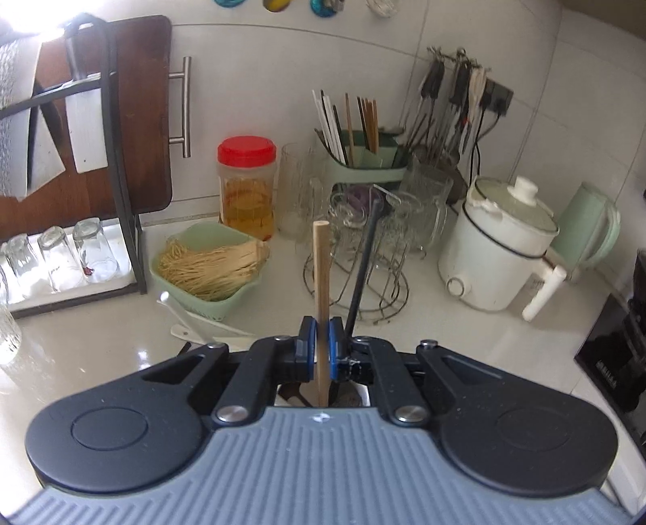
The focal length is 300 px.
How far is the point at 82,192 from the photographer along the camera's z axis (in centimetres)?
33.9

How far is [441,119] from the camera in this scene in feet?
1.842

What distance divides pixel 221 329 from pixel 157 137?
0.286 metres

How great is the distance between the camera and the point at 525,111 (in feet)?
2.519

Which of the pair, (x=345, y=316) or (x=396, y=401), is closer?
(x=396, y=401)

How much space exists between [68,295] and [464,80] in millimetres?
770

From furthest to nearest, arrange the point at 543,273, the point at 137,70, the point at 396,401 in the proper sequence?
the point at 543,273, the point at 137,70, the point at 396,401

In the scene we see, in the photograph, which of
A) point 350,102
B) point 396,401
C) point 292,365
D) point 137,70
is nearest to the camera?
point 396,401

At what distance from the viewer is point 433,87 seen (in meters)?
0.515

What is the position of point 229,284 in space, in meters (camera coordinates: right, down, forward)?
(-0.113, 0.037, 0.358)

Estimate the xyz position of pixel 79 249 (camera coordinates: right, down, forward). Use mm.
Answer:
(-359, -7, 341)

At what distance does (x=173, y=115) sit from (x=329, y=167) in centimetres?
26.8

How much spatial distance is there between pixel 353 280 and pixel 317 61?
1.260 feet

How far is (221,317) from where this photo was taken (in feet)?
1.188

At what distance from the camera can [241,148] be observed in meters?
0.428

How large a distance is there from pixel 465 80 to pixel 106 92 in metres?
0.579

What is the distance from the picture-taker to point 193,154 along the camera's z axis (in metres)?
0.462

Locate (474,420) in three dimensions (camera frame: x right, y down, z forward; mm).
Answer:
(34, 36, 53)

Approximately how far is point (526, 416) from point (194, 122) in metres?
0.517

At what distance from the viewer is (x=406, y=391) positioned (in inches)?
2.67

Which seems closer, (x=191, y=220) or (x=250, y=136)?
(x=250, y=136)

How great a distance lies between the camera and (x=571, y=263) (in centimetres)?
57.1

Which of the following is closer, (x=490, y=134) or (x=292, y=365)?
(x=292, y=365)
